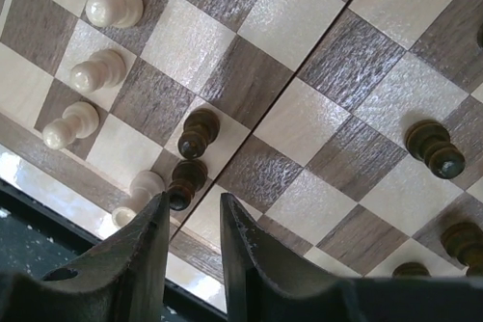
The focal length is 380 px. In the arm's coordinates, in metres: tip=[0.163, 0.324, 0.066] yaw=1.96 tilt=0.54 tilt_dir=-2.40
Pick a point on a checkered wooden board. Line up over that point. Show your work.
Checkered wooden board: at (323, 32)
Spot straight below the gripper: (202, 184)
Offset right in the picture ≈ 0.044 m
Offset up in the picture ≈ 0.064 m
Picture right, in the arm's axes = (cos(yaw), sin(yaw)) = (cos(1.96), sin(1.96)) = (-0.379, 0.925)
Picture up, in the arm's axes = (-sin(yaw), cos(yaw)) = (-0.925, -0.379)
Move = offset right × picture right + offset up × picture up = 0.044 × (-0.379, 0.925) + 0.064 × (-0.925, -0.379) = (-0.076, 0.016) m
Goal = tip + move = (0.163, 0.324) + (-0.076, 0.016) = (0.087, 0.340) m
Length of the move = √((-0.076)² + 0.016²) = 0.078 m
Lined up before the move (within 0.02 m)? 0.078 ≥ 0.02, so no
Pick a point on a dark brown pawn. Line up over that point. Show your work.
Dark brown pawn: at (201, 128)
Spot straight below the gripper: (202, 184)
Offset right in the picture ≈ -0.001 m
Offset up in the picture ≈ 0.027 m
Picture right, in the arm's axes = (cos(yaw), sin(yaw)) = (cos(1.96), sin(1.96)) = (-0.379, 0.925)
Picture up, in the arm's axes = (-sin(yaw), cos(yaw)) = (-0.925, -0.379)
Move = offset right × picture right + offset up × picture up = -0.001 × (-0.379, 0.925) + 0.027 × (-0.925, -0.379) = (-0.025, -0.011) m
Goal = tip + move = (0.163, 0.324) + (-0.025, -0.011) = (0.138, 0.313) m
Length of the move = √((-0.025)² + (-0.011)²) = 0.027 m
Lined up before the move (within 0.02 m)? 0.027 ≥ 0.02, so no
